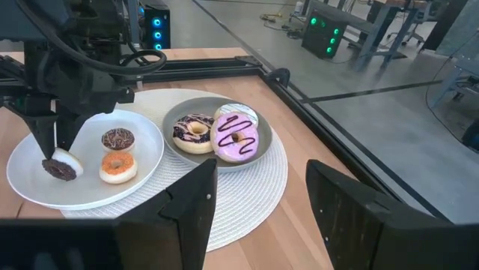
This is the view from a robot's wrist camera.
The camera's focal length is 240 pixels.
Prompt: How wide does the hand have to open to take the pink donut located at [235, 142]?
Response: 77 mm

Prompt: What's the distance between the orange donut located at [118, 169] and the chocolate donut located at [118, 137]?
Response: 65 mm

Prompt: Exceeds 60 mm in width: the chocolate donut located at [118, 137]?
Response: nope

